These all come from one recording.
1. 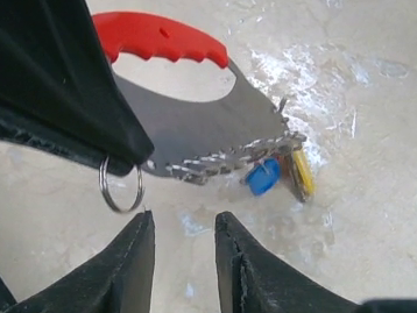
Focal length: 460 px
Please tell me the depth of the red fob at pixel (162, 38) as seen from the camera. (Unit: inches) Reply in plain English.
7.6 in.
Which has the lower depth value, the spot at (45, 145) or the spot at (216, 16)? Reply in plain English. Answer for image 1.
The spot at (45, 145) is the nearer one.
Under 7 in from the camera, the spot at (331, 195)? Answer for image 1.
no
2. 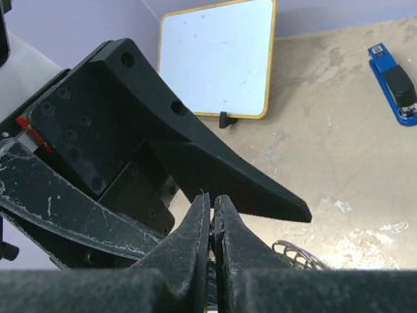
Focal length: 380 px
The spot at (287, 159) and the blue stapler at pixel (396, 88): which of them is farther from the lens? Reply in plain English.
The spot at (287, 159) is more distant.
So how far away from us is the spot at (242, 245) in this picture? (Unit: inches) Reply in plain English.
It's 3.7 in away.
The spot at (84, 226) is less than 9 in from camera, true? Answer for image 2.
yes
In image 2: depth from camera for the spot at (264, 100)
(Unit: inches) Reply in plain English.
Around 25.9 in.
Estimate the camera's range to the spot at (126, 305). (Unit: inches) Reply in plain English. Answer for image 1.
About 3.7 in from the camera.
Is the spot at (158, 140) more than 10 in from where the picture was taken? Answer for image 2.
no
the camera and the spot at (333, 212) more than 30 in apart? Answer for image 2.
no
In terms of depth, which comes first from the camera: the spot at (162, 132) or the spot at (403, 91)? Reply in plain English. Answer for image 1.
That would be the spot at (162, 132).
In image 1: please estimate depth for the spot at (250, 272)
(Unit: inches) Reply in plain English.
It's about 3.6 in away.
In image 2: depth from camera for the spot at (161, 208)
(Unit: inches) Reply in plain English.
Maybe 8.3 in.
